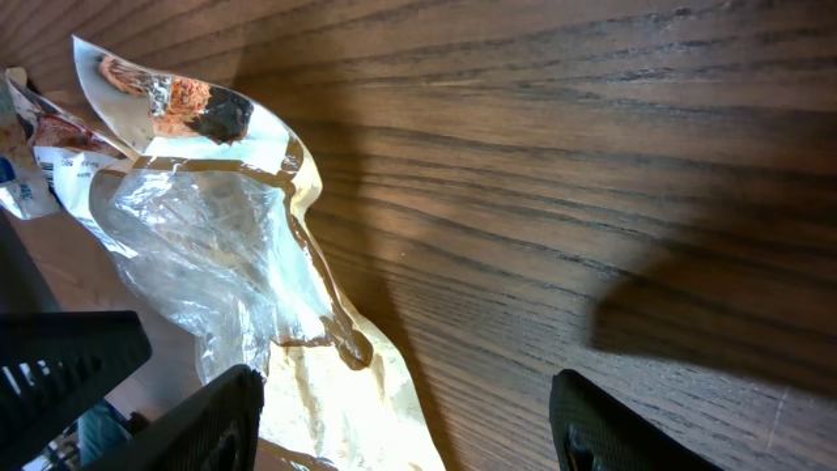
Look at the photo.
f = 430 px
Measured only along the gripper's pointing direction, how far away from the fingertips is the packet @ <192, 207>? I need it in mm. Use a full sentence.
To be level with the packet @ <192, 207>, the gripper must still advance 41 mm.
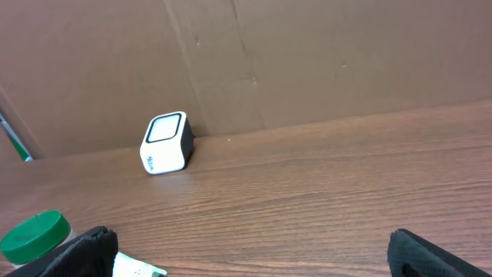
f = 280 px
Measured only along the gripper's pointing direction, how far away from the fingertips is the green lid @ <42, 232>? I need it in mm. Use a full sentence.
To be level with the green lid @ <42, 232>, the gripper must still advance 174 mm.
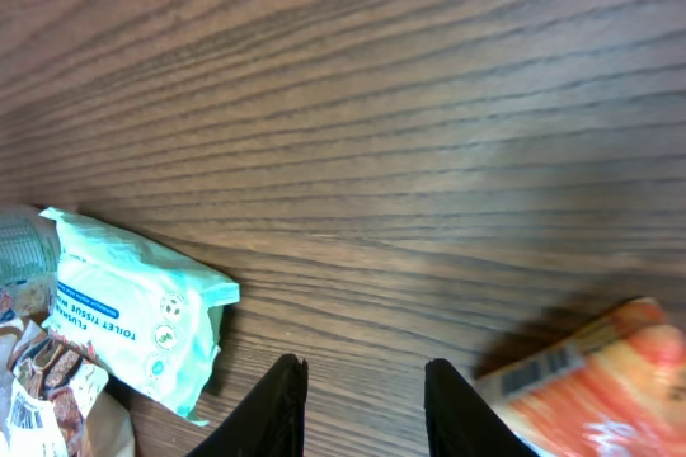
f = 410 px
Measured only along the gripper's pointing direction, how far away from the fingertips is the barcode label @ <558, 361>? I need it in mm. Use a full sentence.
To be level with the barcode label @ <558, 361>, the gripper must still advance 34 mm.
